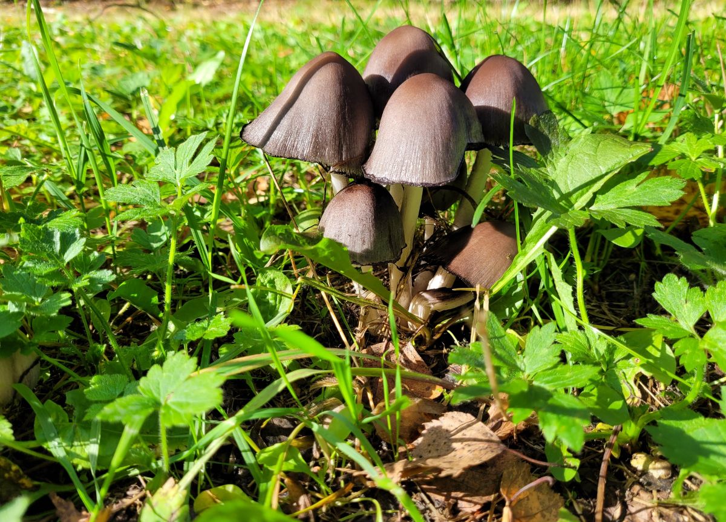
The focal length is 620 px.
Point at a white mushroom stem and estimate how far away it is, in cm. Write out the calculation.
Position in the image: (409, 234)
Edge pixels: (398, 301), (413, 187)
Apparent size = sqrt((413 - 398)^2 + (301 - 187)^2) = 115 px
Actual size ≈ 5.1 cm
Depth = focal length * actual size / apparent size = 620 * 5.1 / 115 = 27.5 cm
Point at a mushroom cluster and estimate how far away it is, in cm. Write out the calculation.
Position in the image: (404, 154)
Edge pixels: (328, 54), (498, 278)
Apparent size = sqrt((498 - 328)^2 + (278 - 54)^2) = 281 px
Actual size ≈ 11.2 cm
Depth = focal length * actual size / apparent size = 620 * 11.2 / 281 = 24.7 cm
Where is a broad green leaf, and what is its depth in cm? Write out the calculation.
Position in the image: (320, 256)
Edge pixels: (265, 231), (389, 293)
Apparent size = sqrt((389 - 265)^2 + (293 - 231)^2) = 139 px
Actual size ≈ 5.0 cm
Depth = focal length * actual size / apparent size = 620 * 5.0 / 139 = 22.3 cm
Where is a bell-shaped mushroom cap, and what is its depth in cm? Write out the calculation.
Position in the image: (319, 116)
Edge pixels: (253, 145), (368, 94)
Apparent size = sqrt((368 - 253)^2 + (145 - 94)^2) = 126 px
Actual size ≈ 4.9 cm
Depth = focal length * actual size / apparent size = 620 * 4.9 / 126 = 24.1 cm
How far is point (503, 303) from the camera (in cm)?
27.6
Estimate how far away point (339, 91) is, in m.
0.24
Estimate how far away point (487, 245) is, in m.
0.26
